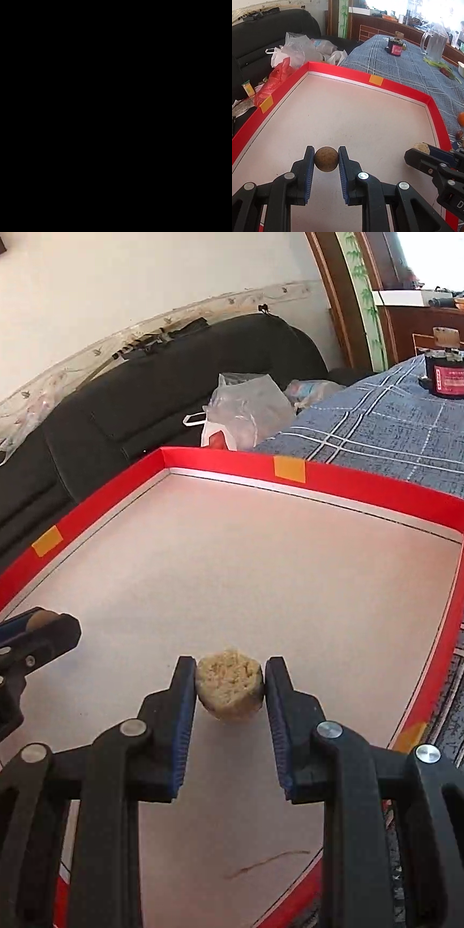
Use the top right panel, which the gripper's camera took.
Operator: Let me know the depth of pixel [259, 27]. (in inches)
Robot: Roughly 25.1 in.
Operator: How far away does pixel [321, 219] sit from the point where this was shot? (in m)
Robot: Roughly 0.094 m.
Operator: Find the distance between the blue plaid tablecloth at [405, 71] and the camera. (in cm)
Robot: Roughly 35.7 cm.
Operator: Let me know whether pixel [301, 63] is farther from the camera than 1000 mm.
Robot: No.
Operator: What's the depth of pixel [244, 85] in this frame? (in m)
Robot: Roughly 0.635 m.
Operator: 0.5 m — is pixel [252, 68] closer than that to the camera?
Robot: No.
